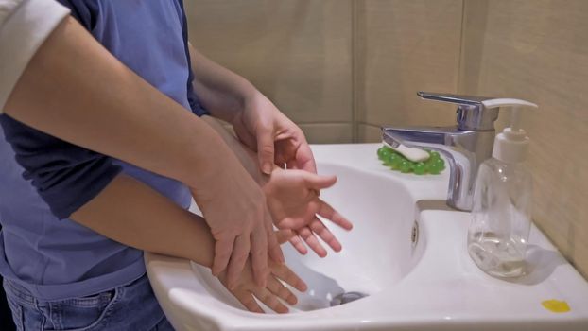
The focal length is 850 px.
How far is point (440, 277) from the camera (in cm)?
84.2
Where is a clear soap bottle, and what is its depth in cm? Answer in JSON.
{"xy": [502, 201], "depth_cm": 89.7}
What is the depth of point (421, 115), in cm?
128.1
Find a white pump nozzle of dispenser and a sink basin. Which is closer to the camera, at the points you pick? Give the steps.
White pump nozzle of dispenser: pixel (511, 134), depth ~ 84.2 cm
Sink basin: pixel (358, 242), depth ~ 116.6 cm
Depths: 84.2 < 116.6
Closer to the camera: white pump nozzle of dispenser
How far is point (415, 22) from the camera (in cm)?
125.1
